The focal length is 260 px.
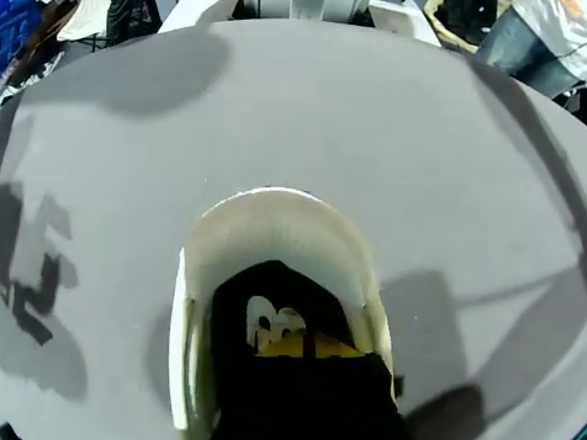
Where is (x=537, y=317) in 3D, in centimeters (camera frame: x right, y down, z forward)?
(23.8, 9.3, 15.8)

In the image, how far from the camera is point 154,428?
4.99 inches

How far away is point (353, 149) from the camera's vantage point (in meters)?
0.190

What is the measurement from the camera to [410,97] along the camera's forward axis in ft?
0.686

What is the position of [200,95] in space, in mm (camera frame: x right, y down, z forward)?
(-83, -108, 199)

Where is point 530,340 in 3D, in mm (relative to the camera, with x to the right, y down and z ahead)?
(227, 115, 152)

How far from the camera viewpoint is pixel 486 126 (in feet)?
0.686

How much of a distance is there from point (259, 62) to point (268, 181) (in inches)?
4.98

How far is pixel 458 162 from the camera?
0.635 ft

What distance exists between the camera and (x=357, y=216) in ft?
0.577

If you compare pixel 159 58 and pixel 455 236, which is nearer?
pixel 455 236

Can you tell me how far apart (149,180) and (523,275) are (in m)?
0.333

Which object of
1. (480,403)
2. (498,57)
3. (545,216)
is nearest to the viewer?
(480,403)

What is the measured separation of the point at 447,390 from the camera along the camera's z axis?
5.63 inches

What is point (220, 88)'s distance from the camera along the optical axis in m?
0.202

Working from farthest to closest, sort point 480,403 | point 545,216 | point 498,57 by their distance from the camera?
point 498,57 → point 545,216 → point 480,403

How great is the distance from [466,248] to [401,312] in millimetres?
78

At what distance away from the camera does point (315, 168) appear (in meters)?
0.184

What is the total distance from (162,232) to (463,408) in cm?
27.3

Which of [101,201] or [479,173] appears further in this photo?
[479,173]

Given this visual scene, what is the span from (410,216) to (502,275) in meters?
0.107

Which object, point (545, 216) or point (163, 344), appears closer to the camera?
point (163, 344)

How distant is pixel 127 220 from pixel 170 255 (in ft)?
0.159
